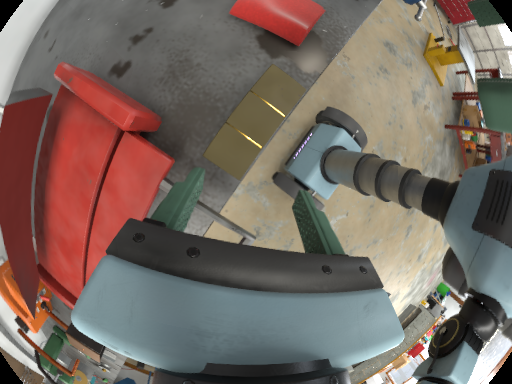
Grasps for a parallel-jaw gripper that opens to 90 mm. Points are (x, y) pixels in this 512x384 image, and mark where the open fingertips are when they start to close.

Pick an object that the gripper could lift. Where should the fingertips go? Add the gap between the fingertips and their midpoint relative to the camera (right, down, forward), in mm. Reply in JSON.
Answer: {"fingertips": [[230, 101], [279, 137]], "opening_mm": 83, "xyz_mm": [-1, -97, 230]}

